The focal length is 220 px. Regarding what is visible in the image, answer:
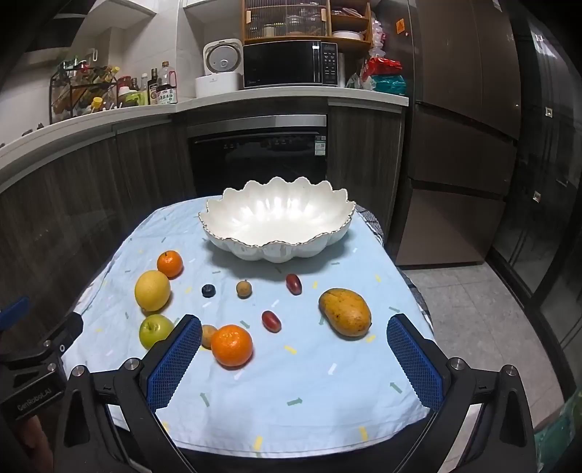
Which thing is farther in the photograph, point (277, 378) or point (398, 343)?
point (277, 378)

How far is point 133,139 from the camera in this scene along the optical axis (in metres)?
0.508

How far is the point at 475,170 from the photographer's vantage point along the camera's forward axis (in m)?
0.746

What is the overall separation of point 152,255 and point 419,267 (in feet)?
3.860

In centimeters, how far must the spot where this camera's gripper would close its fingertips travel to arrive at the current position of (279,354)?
12.4

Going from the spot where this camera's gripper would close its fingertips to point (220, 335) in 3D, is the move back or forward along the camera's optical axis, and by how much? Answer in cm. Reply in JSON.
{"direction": "forward", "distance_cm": 8.0}

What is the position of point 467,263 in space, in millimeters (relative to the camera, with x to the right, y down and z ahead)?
(1056, 84, 1067)

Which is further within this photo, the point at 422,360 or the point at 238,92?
the point at 238,92

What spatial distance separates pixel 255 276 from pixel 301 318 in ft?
0.352

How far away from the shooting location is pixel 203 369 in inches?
8.05

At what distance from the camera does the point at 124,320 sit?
249 mm

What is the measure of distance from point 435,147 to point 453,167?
0.137 metres

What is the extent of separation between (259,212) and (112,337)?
38.9 cm

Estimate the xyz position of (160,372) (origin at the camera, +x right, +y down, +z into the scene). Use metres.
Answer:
(-0.049, 0.045, 0.062)

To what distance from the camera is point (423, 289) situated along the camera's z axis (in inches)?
37.32

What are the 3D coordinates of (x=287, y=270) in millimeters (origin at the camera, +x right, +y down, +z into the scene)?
(-10, 32, 348)

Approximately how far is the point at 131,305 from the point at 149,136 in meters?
0.634

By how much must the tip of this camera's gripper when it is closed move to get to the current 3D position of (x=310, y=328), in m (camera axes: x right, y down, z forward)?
(0.017, 0.057, 0.125)

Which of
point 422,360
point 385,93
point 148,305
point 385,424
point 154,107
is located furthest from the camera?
point 385,93

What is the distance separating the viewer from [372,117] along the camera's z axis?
0.758m

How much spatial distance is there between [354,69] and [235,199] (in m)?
1.143

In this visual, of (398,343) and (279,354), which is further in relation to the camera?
(279,354)

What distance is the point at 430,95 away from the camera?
58.6 cm

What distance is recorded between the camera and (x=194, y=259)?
14.77 inches

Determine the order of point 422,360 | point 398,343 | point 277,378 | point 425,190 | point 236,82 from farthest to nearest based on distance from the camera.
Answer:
point 236,82
point 425,190
point 277,378
point 398,343
point 422,360

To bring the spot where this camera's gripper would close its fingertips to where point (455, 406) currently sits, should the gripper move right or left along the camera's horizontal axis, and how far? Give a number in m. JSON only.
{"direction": "right", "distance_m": 0.047}

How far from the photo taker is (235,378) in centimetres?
19.9
